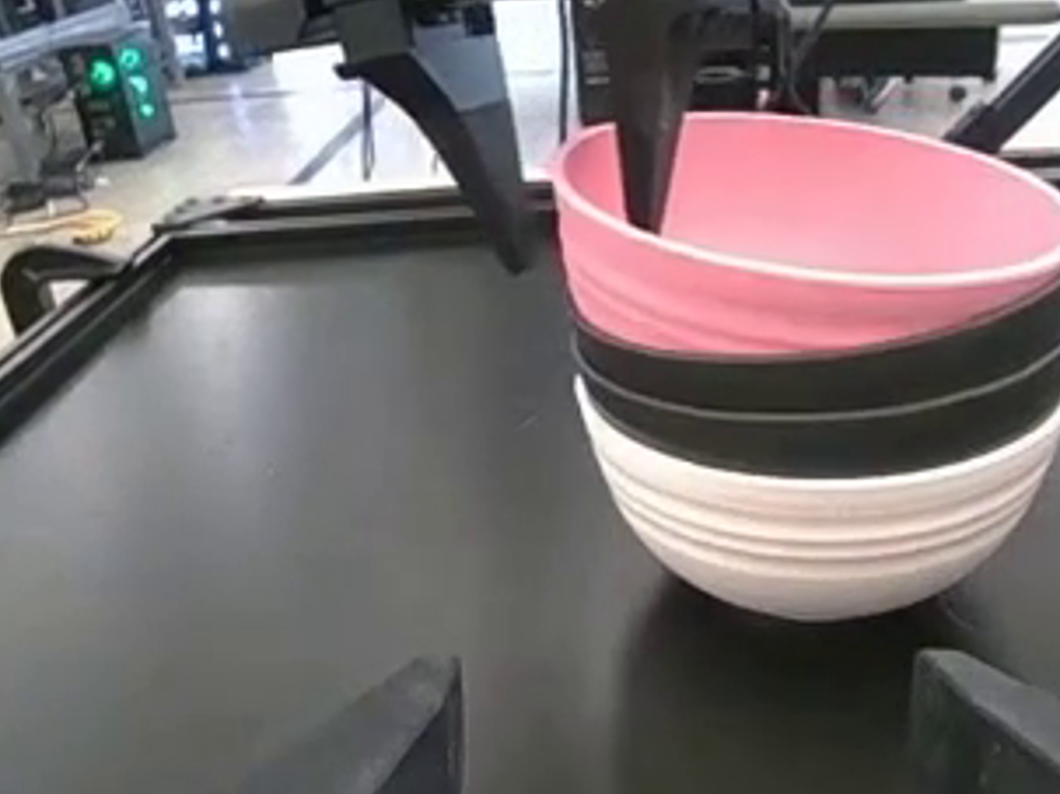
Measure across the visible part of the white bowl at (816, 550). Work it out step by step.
Real size: about 11.8 cm
Edges: (619, 504), (1031, 498)
Size in pixels = sqrt((1031 - 619)^2 + (504 - 498)^2) = 412 px
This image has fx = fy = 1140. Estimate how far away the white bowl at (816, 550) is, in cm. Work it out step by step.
Distance from the camera = focal length * real size / size in pixels = 1140 * 11.8 / 412 = 32.7 cm
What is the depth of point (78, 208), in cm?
390.6
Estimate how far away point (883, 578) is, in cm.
31.6
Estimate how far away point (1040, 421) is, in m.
0.306
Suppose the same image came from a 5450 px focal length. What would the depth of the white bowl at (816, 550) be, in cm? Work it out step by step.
Distance from the camera = focal length * real size / size in pixels = 5450 * 11.8 / 412 = 156.1 cm
